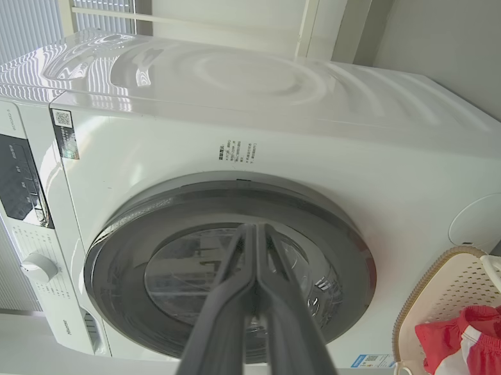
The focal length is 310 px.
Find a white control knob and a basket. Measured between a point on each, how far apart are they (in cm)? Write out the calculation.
White control knob: pixel (39, 267), depth ≈ 51.3 cm
Basket: pixel (472, 279), depth ≈ 47.1 cm
Offset across the image ≈ 69.3 cm
Depth offset = 51.3 - 47.1 = 4.2 cm
Total distance = √(offset across the image² + depth offset²) = √(69.3² + 4.2²) = 69.4 cm
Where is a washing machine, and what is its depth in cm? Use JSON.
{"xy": [156, 141], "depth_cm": 38.1}
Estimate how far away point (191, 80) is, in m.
0.485
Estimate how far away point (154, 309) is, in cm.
55.6
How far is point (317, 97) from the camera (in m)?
0.483
